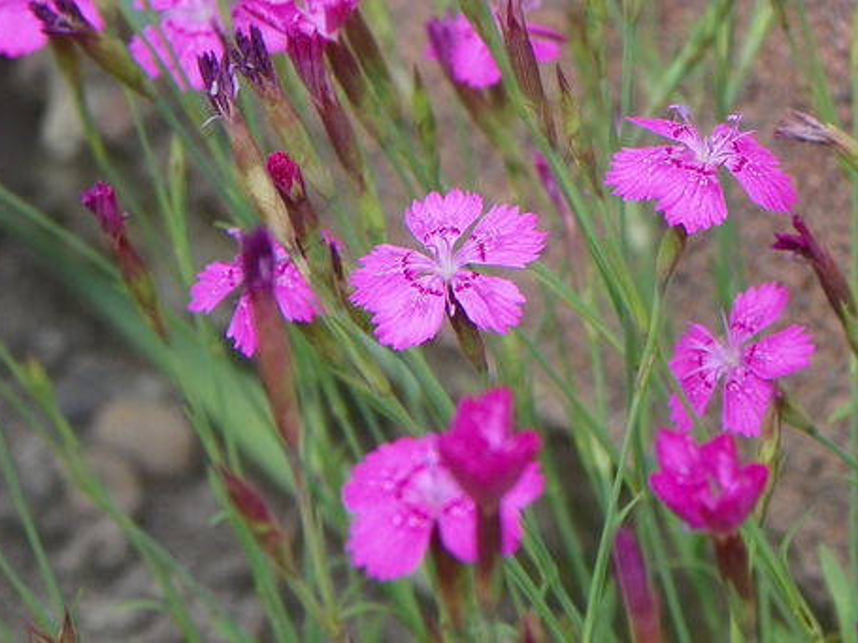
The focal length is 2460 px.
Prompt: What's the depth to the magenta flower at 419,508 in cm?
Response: 24.5

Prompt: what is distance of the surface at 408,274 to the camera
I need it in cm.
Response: 27.6

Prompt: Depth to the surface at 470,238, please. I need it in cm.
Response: 28.4

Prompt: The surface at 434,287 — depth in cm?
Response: 27.4

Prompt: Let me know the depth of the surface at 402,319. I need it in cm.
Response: 26.9

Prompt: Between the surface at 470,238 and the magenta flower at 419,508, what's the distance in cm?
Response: 4.6

